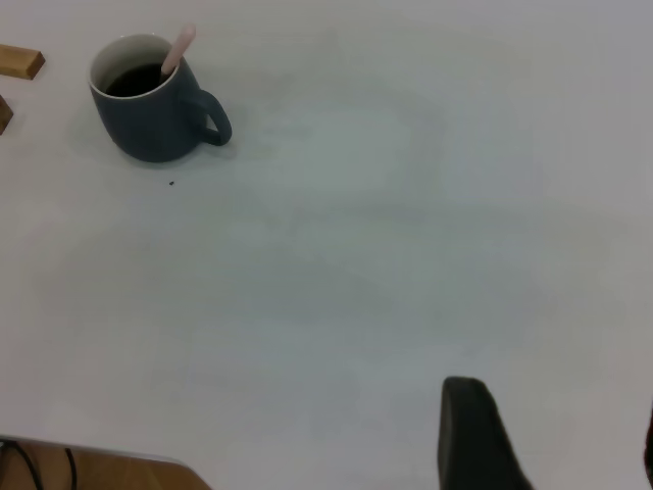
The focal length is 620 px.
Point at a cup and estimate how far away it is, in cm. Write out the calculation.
Location: (153, 128)
Opposite edges: (104, 125), (195, 79)
Span in pixels = sqrt((195 - 104)**2 + (125 - 79)**2) = 102 px
Physical span ~ 8.0 cm
Distance from the camera = focal length * physical span / span in pixels = 620 * 8.0 / 102 = 48.6 cm
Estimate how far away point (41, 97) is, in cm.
56.5
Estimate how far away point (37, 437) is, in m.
0.421
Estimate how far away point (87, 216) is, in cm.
50.4
